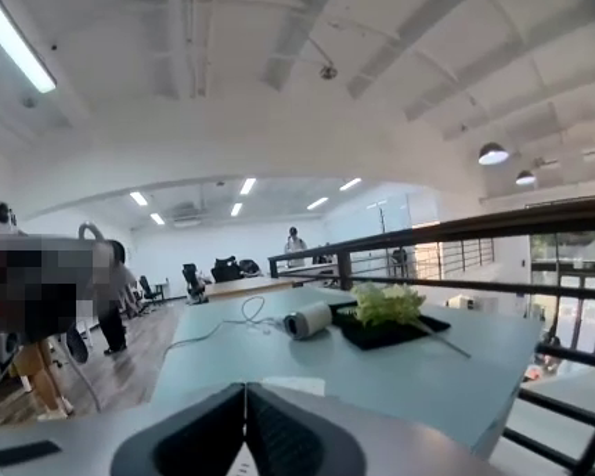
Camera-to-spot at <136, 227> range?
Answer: The camera is 520 centimetres from the spot at <136, 227>.
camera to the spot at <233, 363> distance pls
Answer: Around 36 centimetres.
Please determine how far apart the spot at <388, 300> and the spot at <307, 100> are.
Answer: 364 centimetres or so.
